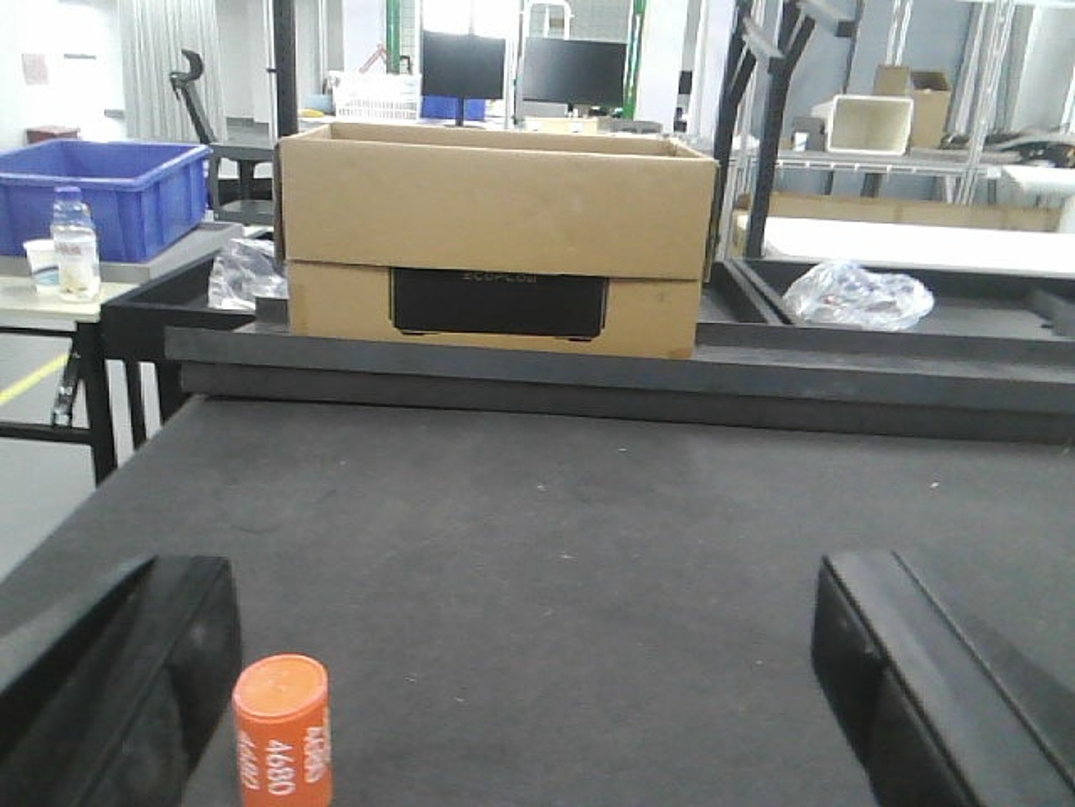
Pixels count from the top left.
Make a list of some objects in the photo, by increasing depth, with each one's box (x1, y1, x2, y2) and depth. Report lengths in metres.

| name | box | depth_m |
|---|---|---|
| orange cylinder | [232, 654, 333, 807] | 0.416 |
| cardboard box | [281, 124, 716, 358] | 0.894 |
| clear plastic bottle | [52, 187, 101, 303] | 1.343 |
| white paper cup | [24, 239, 59, 294] | 1.402 |
| clear plastic bag | [208, 239, 287, 311] | 1.449 |
| blue plastic crate | [0, 140, 210, 262] | 1.496 |
| clear plastic bag | [784, 261, 934, 331] | 1.686 |

